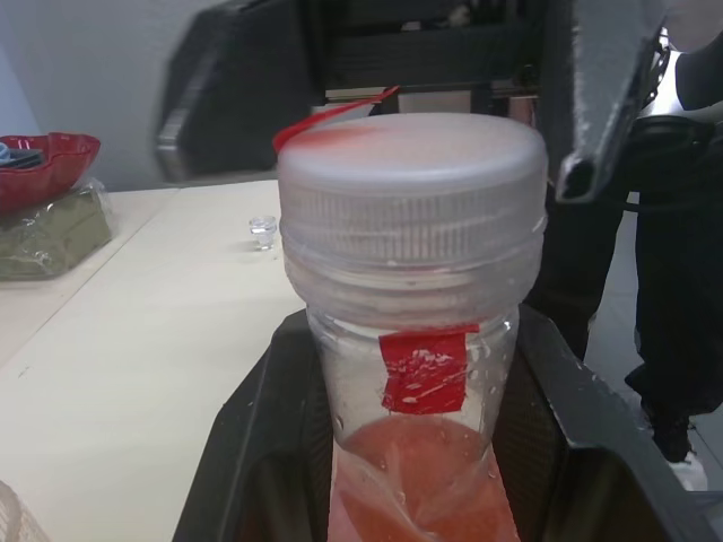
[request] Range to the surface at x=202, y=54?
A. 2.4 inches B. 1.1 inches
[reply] A
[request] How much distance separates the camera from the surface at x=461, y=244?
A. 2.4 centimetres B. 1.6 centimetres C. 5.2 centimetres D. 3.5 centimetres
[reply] C
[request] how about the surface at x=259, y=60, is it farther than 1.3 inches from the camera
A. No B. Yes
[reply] B
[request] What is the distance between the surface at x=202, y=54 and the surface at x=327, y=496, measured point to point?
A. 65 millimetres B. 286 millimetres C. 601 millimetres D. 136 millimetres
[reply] A
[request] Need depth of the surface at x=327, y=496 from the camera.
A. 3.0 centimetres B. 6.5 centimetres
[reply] B
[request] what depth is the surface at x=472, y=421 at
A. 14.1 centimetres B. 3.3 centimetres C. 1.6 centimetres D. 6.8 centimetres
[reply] D
